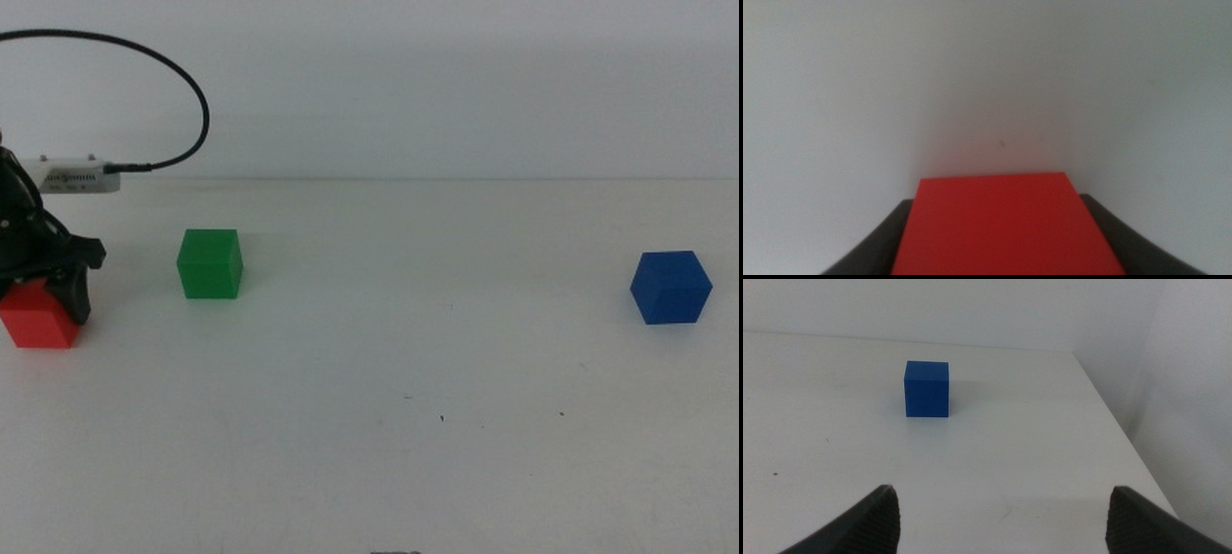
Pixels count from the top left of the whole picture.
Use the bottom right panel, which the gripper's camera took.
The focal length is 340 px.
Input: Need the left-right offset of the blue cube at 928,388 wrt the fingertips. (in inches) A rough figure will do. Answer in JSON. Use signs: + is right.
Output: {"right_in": -3}
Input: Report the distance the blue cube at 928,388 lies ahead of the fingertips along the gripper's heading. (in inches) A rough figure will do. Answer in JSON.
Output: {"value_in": 12}
